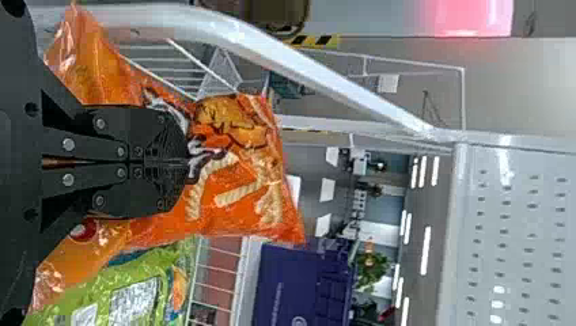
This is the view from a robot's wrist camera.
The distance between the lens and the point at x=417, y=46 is 77.4 in.
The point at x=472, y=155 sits 13.5 in from the camera.
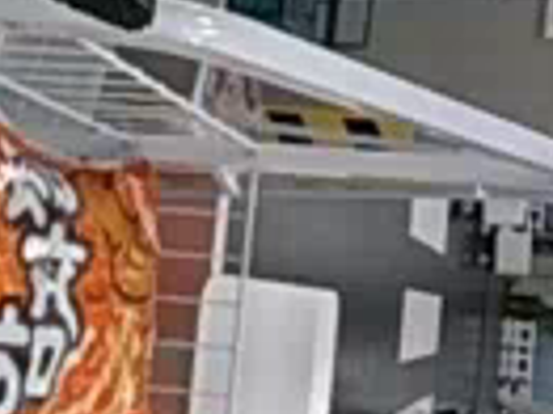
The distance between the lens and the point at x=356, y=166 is 21.9 in.
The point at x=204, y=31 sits 12.7 in from the camera.
